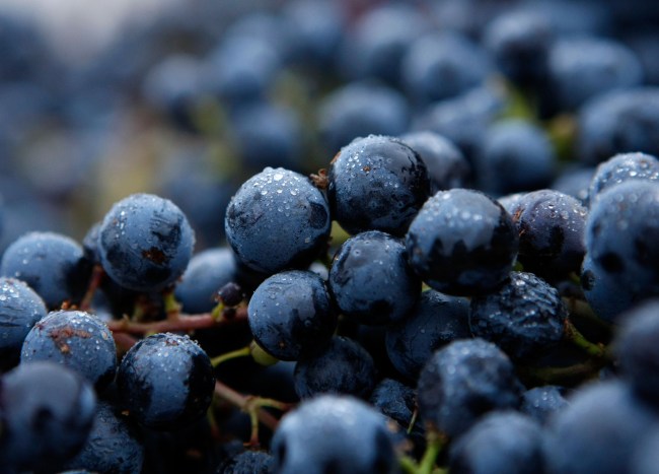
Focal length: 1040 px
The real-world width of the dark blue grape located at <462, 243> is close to 13 mm.
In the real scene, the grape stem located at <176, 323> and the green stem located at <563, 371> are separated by 52 mm, point to point.
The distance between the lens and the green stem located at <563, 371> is 130 mm.
